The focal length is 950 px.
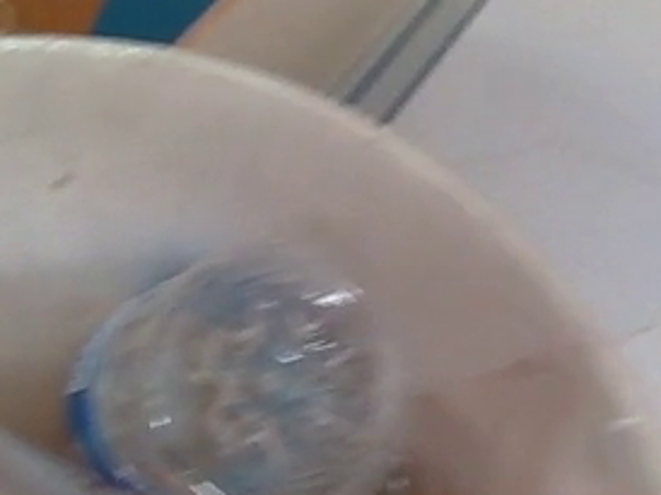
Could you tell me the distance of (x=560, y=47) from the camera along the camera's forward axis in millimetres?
605

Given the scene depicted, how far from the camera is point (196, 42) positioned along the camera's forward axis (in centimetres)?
45.0

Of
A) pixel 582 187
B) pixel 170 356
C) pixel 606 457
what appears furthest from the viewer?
pixel 582 187

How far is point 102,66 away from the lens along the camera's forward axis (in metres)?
0.224

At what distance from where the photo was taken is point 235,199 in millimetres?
259

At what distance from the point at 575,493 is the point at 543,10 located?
47.7 cm

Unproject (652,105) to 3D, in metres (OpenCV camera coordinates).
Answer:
(0.203, -0.090, 0.584)

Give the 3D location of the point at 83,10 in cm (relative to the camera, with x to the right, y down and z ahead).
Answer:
(-9.4, -9.0, 36.5)

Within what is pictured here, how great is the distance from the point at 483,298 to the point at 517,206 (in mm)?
334

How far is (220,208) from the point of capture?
26.4 cm

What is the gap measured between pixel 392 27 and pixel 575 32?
12.2cm

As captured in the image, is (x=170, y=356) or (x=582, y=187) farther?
(x=582, y=187)

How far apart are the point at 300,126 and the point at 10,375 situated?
0.497ft

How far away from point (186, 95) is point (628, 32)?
1.504ft

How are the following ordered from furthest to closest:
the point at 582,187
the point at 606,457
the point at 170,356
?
the point at 582,187 > the point at 170,356 > the point at 606,457

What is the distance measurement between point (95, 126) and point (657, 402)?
1.171 ft

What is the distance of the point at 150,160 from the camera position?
0.253 m

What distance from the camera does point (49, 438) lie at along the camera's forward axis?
337 mm

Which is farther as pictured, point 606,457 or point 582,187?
point 582,187

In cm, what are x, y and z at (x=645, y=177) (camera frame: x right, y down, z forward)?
(18.9, -4.2, 55.8)

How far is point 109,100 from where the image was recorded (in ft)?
0.767

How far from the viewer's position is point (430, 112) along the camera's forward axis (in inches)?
22.73
